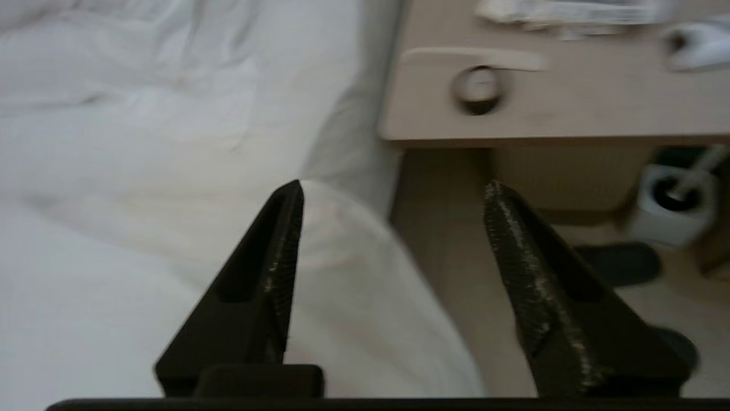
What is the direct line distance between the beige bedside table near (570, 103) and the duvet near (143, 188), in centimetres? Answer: 48.4
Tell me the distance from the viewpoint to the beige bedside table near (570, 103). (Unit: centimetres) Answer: 44.9
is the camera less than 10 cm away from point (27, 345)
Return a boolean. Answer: False
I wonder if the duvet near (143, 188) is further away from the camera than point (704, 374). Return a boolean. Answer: False
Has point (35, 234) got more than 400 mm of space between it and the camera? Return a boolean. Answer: False
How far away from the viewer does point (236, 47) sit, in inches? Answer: 18.5
